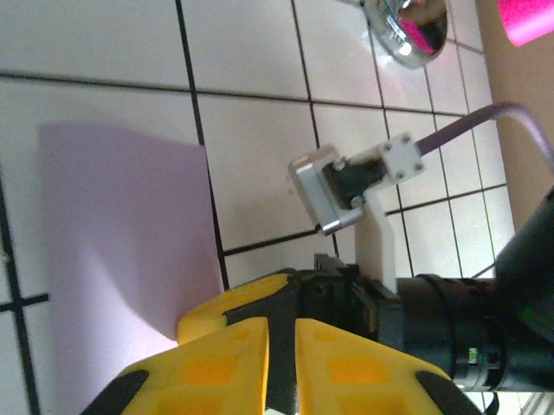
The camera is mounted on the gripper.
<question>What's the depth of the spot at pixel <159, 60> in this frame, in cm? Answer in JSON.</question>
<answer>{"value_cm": 19.5}</answer>
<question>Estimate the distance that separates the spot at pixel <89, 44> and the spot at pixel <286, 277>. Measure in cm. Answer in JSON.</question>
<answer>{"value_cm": 15.7}</answer>
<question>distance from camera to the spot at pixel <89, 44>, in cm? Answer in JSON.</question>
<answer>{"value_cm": 17.3}</answer>
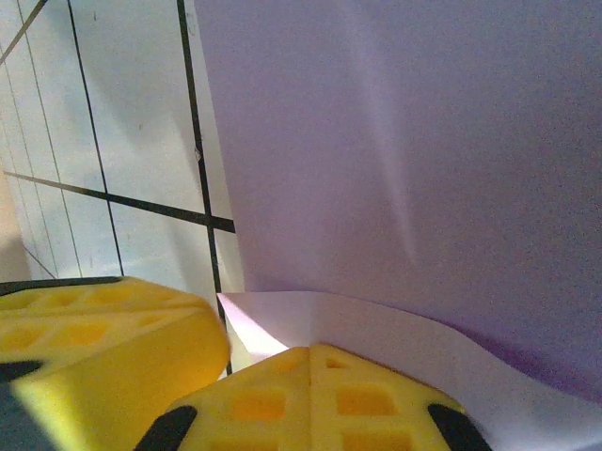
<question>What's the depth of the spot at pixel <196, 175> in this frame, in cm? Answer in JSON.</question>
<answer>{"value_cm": 11.8}</answer>
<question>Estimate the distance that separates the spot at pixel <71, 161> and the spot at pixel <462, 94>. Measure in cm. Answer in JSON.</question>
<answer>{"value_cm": 23.4}</answer>
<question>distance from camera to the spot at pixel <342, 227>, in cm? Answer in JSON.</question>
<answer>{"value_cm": 7.8}</answer>
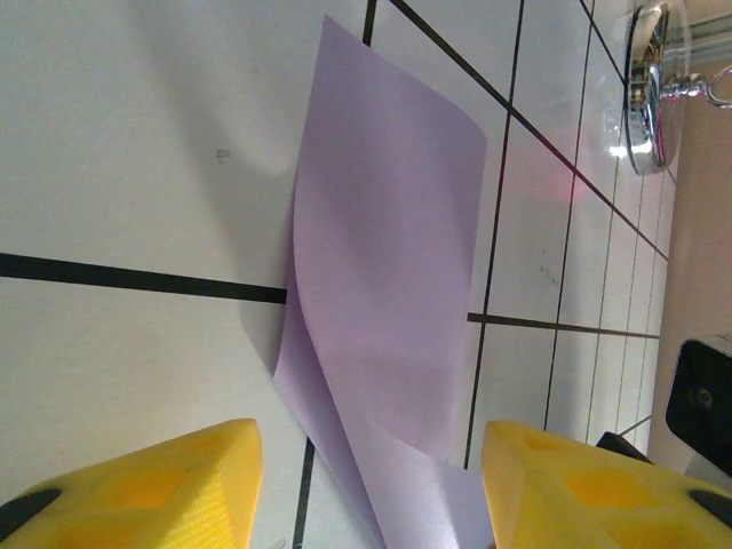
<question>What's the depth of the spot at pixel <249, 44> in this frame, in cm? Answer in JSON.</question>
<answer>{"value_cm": 10.9}</answer>
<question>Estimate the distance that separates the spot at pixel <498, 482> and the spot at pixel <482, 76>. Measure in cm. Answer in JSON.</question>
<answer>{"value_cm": 16.7}</answer>
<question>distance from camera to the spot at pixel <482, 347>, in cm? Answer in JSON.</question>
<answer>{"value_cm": 21.1}</answer>
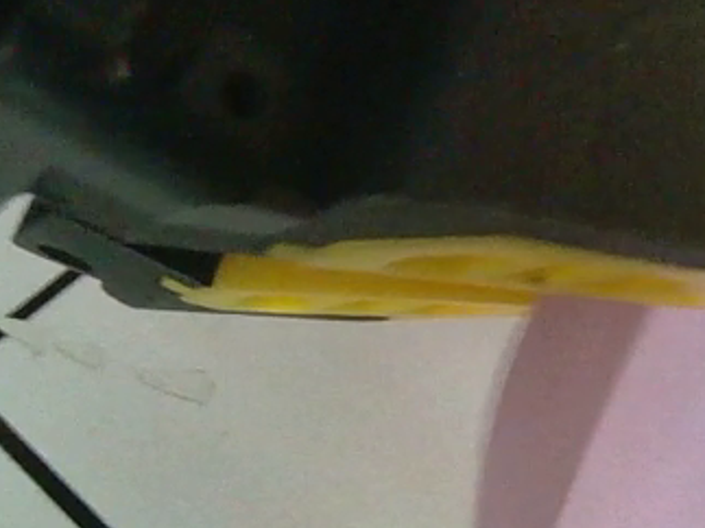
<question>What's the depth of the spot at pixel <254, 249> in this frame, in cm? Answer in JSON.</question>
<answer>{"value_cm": 6.5}</answer>
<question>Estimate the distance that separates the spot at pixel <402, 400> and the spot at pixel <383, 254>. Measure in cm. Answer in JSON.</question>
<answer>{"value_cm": 10.7}</answer>
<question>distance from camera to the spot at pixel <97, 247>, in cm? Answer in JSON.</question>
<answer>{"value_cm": 9.6}</answer>
